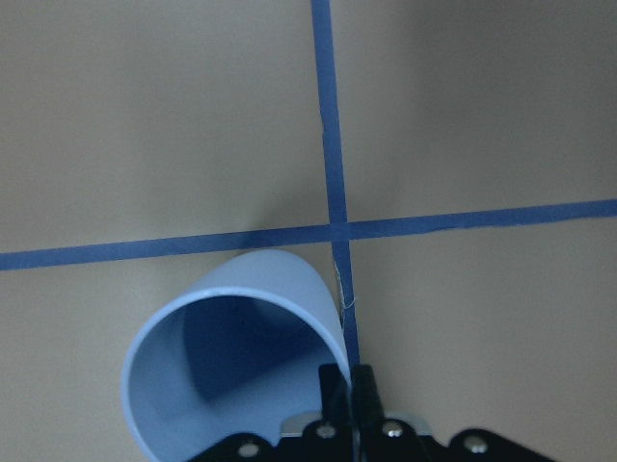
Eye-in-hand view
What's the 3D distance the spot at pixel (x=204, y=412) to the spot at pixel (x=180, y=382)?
1.6 cm
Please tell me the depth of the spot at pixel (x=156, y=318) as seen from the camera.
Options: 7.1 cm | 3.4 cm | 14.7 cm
14.7 cm
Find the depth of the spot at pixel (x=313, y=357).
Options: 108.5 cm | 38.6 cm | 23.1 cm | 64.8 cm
23.1 cm
